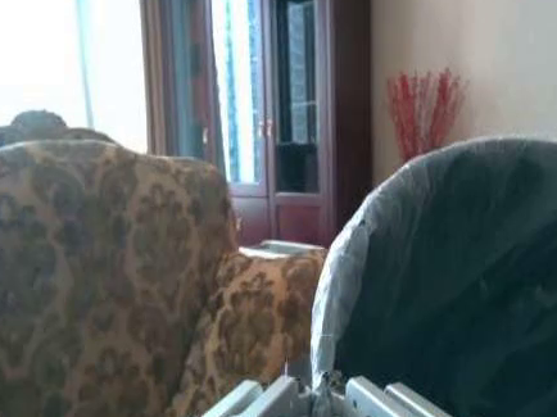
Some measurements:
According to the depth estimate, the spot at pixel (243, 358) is 99 cm from the camera.
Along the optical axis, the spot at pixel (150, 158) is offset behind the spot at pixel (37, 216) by 24 cm.
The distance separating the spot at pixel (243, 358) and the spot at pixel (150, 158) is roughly 51 cm.
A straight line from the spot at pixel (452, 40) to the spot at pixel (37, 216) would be 203 cm long.
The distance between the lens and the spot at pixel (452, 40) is 219 cm.
